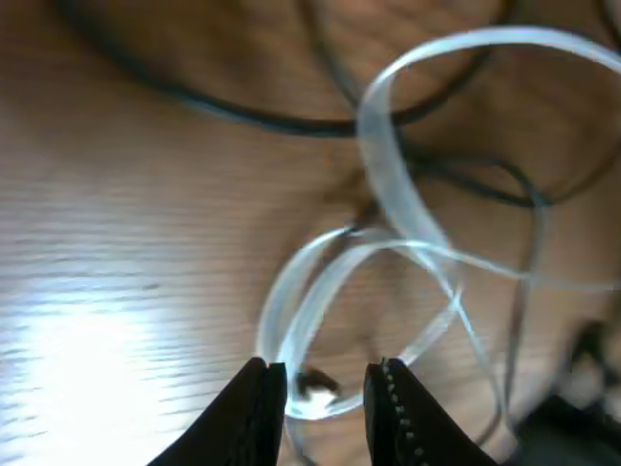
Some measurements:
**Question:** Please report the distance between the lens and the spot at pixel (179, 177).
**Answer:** 15.5 centimetres from the camera.

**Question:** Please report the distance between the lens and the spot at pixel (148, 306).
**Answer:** 16.2 centimetres from the camera.

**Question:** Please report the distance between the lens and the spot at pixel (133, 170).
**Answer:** 14.7 centimetres from the camera.

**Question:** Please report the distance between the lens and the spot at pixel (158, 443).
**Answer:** 18.0 centimetres from the camera.

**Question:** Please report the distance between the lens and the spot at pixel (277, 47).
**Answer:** 15.8 centimetres from the camera.

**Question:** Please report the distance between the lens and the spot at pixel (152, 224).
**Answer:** 15.5 centimetres from the camera.

